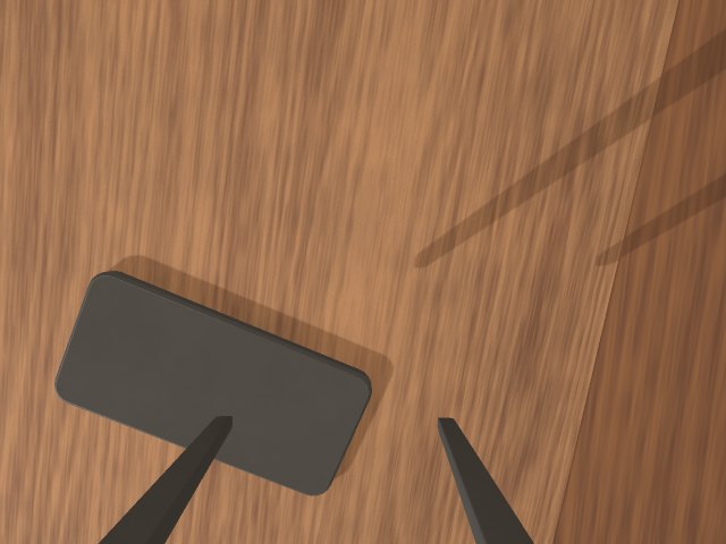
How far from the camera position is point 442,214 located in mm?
204

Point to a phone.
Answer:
[208, 373]

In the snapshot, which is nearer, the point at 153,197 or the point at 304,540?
the point at 153,197

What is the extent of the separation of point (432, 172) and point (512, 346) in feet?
0.318

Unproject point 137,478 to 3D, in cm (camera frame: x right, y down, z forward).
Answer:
(-11.9, 10.9, 21.9)

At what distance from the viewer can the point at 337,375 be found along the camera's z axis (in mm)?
205

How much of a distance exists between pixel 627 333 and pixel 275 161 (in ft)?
0.652

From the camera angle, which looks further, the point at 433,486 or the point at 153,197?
the point at 433,486

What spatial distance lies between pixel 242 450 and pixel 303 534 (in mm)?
61

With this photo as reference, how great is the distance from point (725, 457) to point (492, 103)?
22.6cm

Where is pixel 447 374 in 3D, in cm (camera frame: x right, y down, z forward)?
(4.4, 5.3, 21.4)

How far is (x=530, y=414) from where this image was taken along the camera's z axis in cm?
21.8

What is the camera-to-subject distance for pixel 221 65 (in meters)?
0.193

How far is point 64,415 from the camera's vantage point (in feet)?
0.700

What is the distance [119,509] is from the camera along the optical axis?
221 millimetres

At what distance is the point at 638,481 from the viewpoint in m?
0.225

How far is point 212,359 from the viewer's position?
203mm
